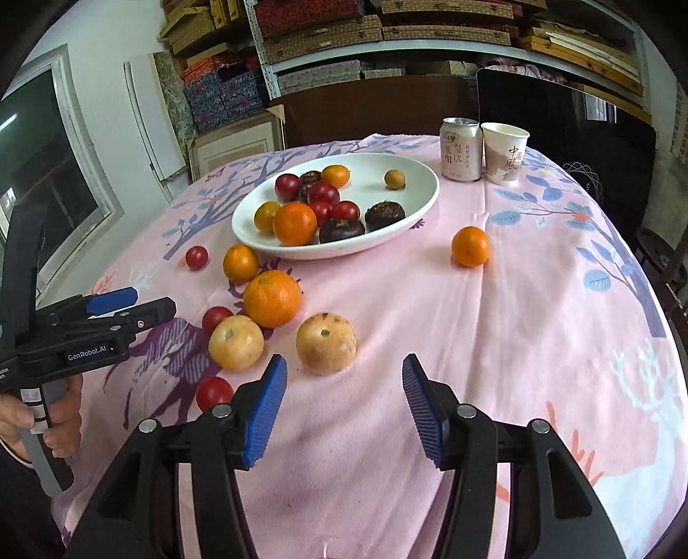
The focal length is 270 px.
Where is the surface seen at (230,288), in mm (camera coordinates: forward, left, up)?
(260, 121, 5)

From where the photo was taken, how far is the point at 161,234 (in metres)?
0.409

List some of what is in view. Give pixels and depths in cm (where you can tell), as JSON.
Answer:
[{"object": "large orange", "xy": [272, 298], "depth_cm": 19.1}, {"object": "white oval plate", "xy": [413, 207]}]

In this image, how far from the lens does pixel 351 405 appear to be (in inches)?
6.25

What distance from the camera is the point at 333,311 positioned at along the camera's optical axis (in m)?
0.215

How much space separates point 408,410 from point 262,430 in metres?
0.100

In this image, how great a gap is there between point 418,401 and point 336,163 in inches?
15.47

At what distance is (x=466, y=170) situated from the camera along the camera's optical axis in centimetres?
32.3

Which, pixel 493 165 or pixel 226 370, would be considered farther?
pixel 493 165

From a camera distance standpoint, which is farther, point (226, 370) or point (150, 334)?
point (150, 334)

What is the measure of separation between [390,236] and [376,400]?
141 millimetres

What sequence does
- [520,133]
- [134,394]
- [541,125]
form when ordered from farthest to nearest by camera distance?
[541,125], [520,133], [134,394]

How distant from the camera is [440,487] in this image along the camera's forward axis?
4.34 inches

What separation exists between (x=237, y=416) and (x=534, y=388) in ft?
0.558

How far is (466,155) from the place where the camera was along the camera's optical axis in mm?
306

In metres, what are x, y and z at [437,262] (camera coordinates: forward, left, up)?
(0.234, -0.084, 0.028)

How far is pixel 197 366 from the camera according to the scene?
19.9 cm

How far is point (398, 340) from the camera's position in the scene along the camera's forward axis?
0.186 m
